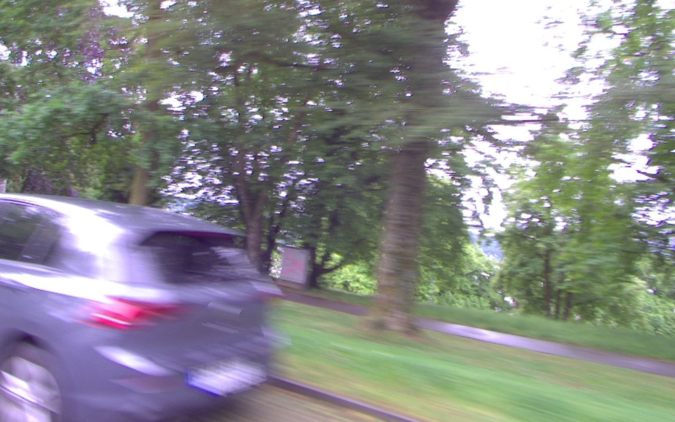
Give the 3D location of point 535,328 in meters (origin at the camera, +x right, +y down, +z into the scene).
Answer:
(5.45, 3.15, 14.24)

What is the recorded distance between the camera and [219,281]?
122 inches

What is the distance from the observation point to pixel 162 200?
2055 cm

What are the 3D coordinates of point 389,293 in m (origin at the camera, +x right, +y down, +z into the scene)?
(0.94, 1.45, 9.28)

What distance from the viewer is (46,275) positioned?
2822mm

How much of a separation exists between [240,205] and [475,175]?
30.2 ft

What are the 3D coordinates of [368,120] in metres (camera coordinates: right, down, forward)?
(0.42, -1.17, 6.92)

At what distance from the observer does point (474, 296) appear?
5724cm

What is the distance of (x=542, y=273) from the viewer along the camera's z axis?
3125 centimetres

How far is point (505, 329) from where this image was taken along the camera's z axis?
13.9 metres

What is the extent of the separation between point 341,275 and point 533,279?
2107 cm

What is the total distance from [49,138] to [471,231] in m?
15.2

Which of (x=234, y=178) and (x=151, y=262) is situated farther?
(x=234, y=178)

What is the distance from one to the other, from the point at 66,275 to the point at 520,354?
926cm

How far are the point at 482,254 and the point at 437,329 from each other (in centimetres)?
5167

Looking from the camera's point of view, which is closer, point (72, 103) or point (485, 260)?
point (72, 103)

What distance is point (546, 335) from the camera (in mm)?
13585

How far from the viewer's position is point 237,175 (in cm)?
2018

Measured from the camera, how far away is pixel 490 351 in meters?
9.68

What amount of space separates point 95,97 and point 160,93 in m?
6.00

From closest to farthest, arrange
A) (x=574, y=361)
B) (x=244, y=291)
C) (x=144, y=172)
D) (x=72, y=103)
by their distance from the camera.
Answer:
(x=244, y=291) → (x=574, y=361) → (x=72, y=103) → (x=144, y=172)

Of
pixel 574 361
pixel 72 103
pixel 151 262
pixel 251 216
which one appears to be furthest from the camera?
pixel 251 216

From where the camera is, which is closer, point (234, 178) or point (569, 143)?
point (569, 143)
